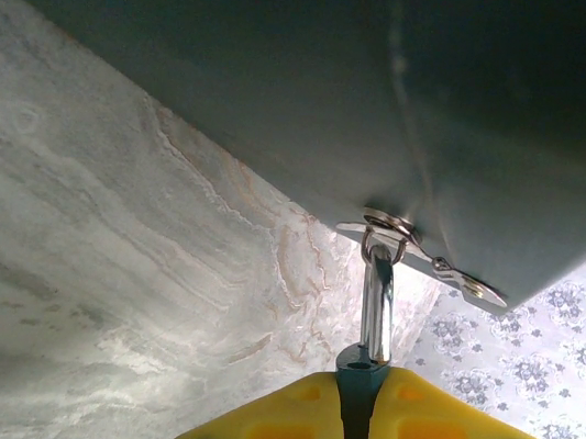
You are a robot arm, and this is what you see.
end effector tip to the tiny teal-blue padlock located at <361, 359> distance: 13 mm
